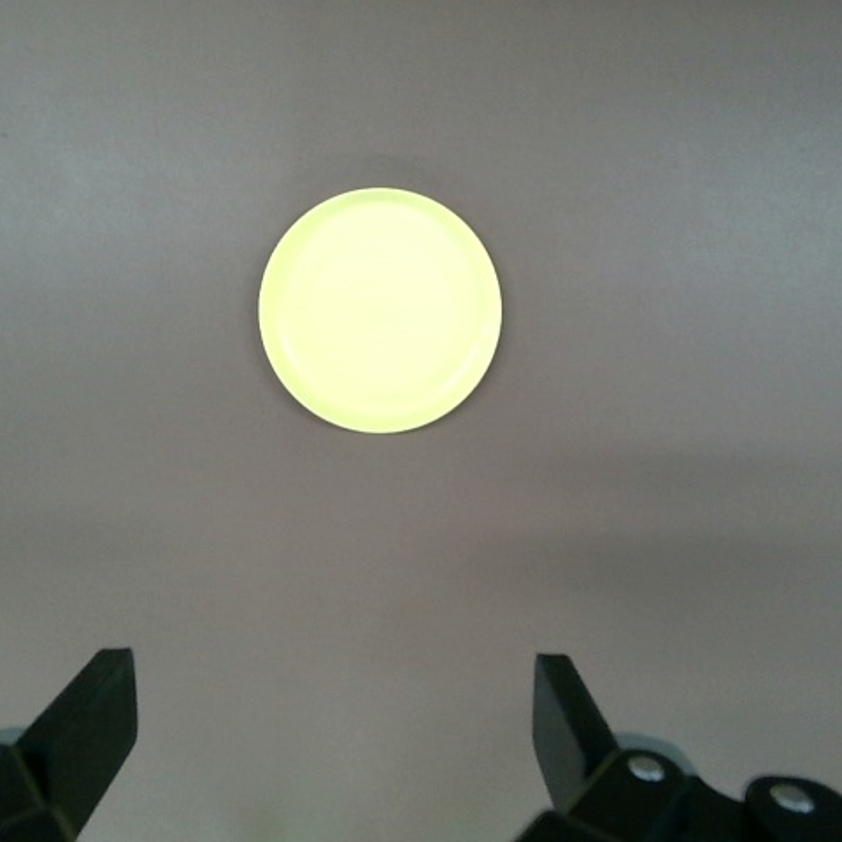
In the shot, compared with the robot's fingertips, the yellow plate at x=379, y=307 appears higher.
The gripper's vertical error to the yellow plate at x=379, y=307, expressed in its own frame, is 0.11 metres up.
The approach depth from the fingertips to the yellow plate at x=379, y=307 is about 0.38 metres.
